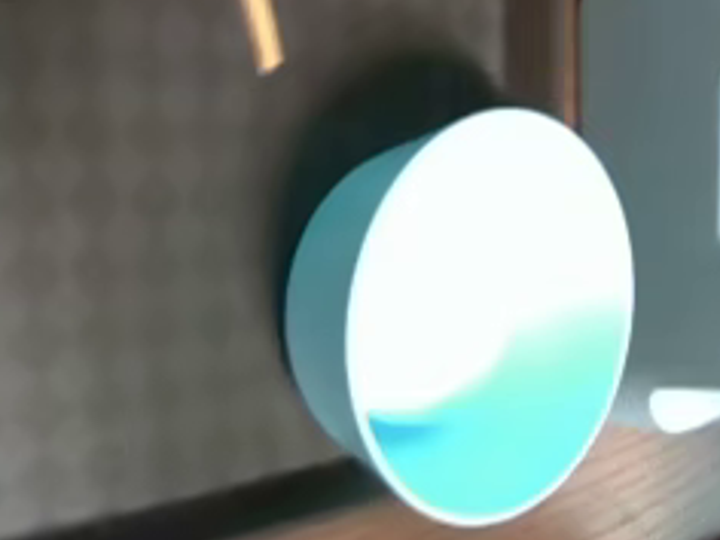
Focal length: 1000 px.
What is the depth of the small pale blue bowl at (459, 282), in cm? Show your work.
Actual size ≈ 11.2 cm
Opposite edges: (346, 178), (596, 428)
Size in pixels = √((596 − 346)² + (428 − 178)²) = 354 px
Distance from the camera = focal length × actual size / size in pixels = 1000 × 11.2 / 354 = 31.6 cm
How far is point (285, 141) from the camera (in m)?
0.288
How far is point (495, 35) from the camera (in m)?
0.336
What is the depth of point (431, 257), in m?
0.329
